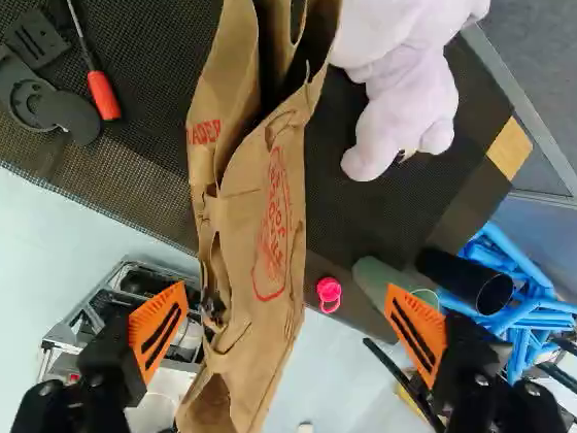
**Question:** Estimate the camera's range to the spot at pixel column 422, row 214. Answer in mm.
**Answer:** 575mm.

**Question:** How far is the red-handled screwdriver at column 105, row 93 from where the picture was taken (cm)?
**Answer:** 35.9cm.

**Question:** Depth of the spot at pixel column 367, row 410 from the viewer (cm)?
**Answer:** 167.3cm.

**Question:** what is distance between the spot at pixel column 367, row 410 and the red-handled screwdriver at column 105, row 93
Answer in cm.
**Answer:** 222.3cm.

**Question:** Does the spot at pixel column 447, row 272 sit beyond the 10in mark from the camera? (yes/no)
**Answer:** Yes.

